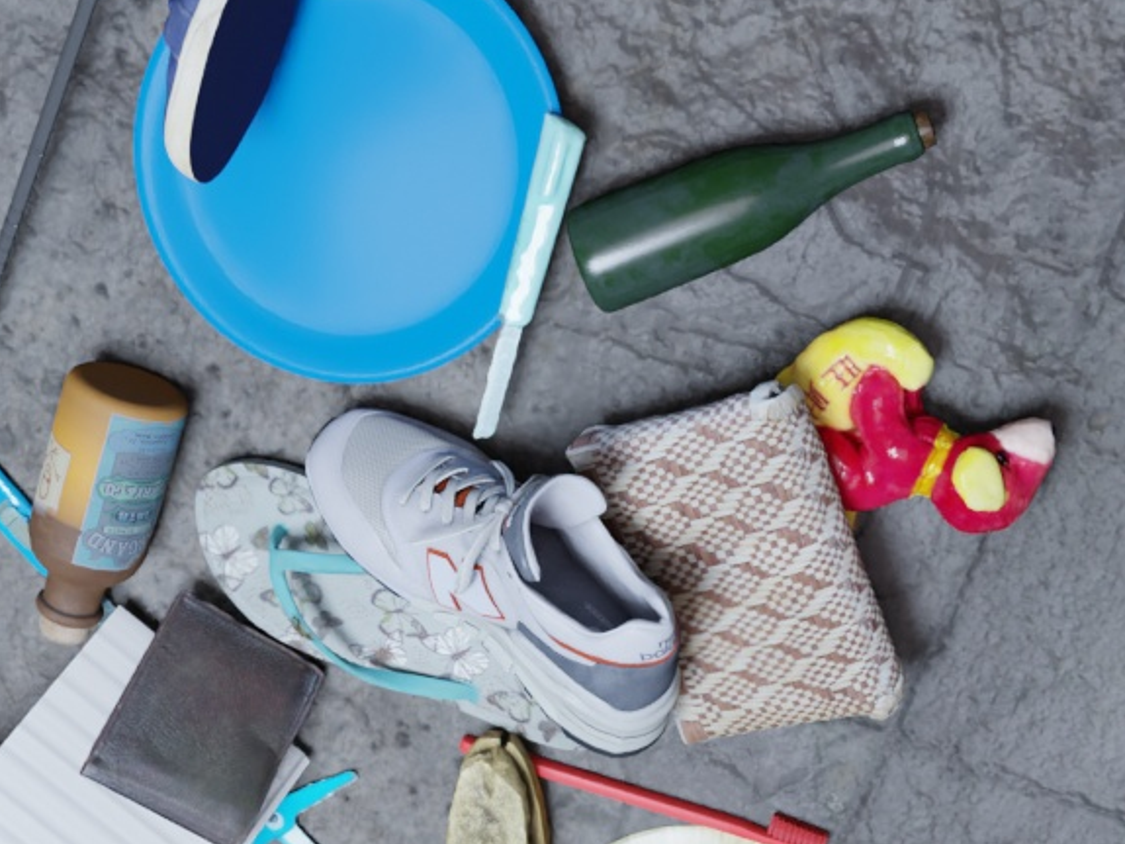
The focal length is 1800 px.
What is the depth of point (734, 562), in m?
0.89
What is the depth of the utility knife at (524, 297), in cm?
89.4
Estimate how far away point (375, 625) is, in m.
0.96
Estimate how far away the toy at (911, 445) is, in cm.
88.7
